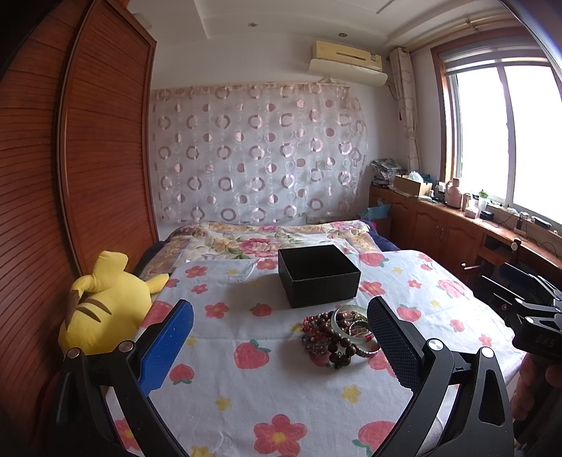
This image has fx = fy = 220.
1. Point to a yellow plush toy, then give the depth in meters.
(105, 302), 0.453 m
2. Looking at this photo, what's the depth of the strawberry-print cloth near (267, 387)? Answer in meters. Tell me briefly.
0.217 m or so.
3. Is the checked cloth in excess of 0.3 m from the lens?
I can't see the checked cloth here.
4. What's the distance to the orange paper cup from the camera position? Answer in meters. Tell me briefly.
This image doesn't seem to have an orange paper cup in it.
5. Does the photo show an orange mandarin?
No
